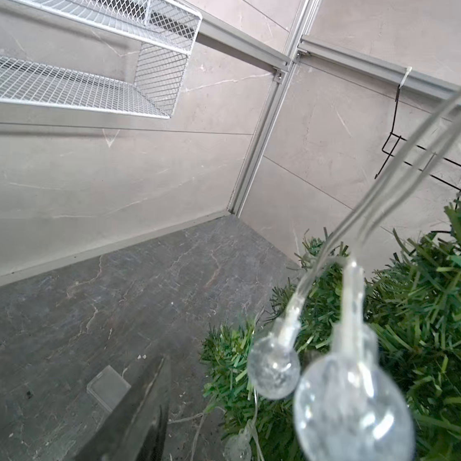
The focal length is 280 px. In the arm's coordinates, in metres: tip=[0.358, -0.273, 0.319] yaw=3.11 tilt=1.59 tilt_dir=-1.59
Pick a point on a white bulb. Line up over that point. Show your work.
White bulb: at (354, 426)
Where the gripper would land: below the image
Gap right in the image ~ 0.020 m
Gap up in the image ~ -0.026 m, after correcting for the viewing angle (in raw pixels, the point is above the landing spot)
Image right, in the arm's axes = (cos(yaw), sin(yaw)) = (cos(3.11), sin(3.11)) = (-1.000, 0.032)
Image up, in the arm's axes = (-sin(yaw), cos(yaw)) = (-0.032, -1.000)
Move = gap right * image right + gap up * image up = 0.020 * (-1.000, 0.032) + (-0.026) * (-0.032, -1.000) = (-0.019, 0.027) m
New position = tip + move = (0.358, -0.273) + (-0.019, 0.027) = (0.339, -0.246) m
Distance to move = sqrt((-0.019)**2 + 0.027**2) = 0.033 m
Lined up before moving (within 0.02 m)? 0.033 >= 0.02, so no
